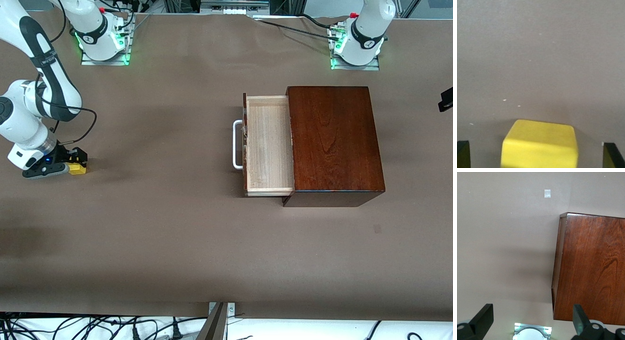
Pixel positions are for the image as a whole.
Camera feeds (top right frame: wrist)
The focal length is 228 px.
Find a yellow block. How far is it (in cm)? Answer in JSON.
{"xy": [539, 164], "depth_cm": 14.3}
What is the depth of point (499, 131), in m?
0.193
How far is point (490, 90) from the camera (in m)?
0.191
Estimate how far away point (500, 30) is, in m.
0.188
